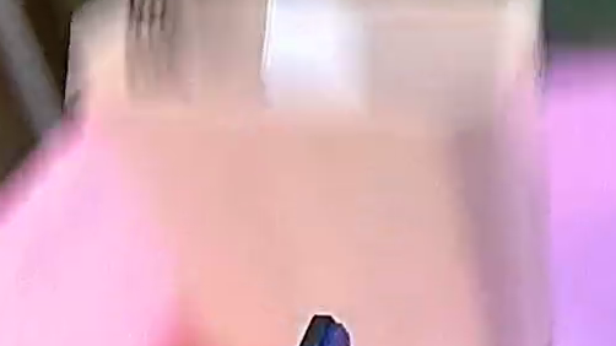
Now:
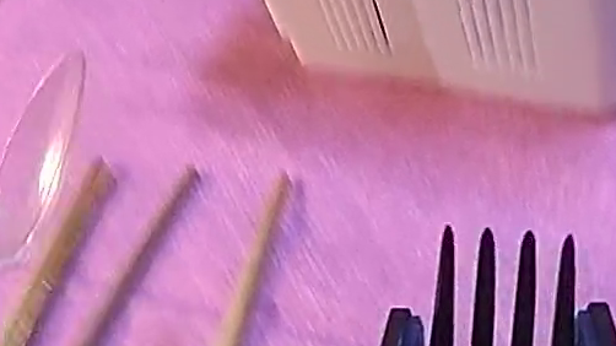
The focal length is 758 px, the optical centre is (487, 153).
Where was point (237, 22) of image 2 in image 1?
[181, 312]
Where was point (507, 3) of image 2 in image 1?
[412, 338]
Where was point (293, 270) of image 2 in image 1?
out of view
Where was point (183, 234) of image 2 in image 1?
out of view
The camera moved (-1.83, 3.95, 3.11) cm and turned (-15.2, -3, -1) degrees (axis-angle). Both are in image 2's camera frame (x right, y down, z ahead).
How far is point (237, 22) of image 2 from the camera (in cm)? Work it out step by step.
In image 1: (181, 312)
Lens distortion: too large to triangulate
Depth ~ 31.5 cm
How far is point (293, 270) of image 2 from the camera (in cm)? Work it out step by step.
In image 1: out of view, so can't triangulate
Depth ~ 23.0 cm
